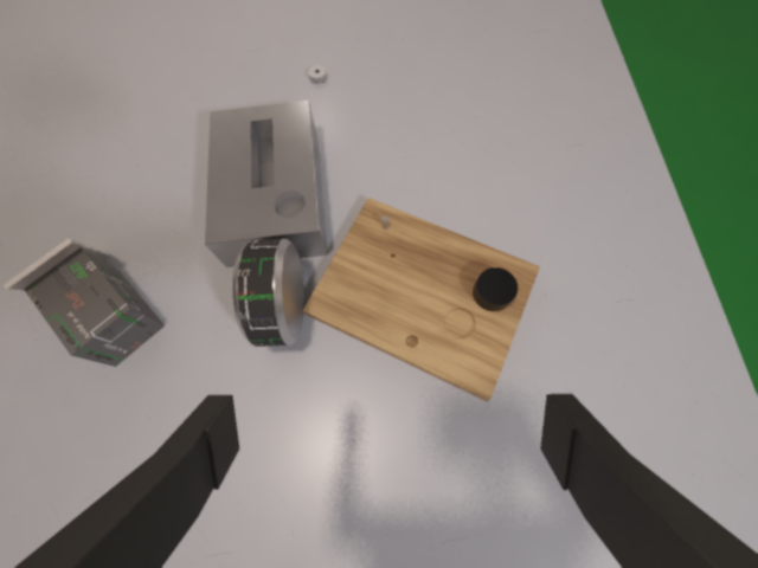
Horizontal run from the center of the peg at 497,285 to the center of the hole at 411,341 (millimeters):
82mm
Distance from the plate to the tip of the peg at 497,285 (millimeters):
18mm
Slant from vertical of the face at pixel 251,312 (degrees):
50 degrees
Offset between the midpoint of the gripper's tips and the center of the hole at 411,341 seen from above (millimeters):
72mm
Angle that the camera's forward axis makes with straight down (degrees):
21 degrees
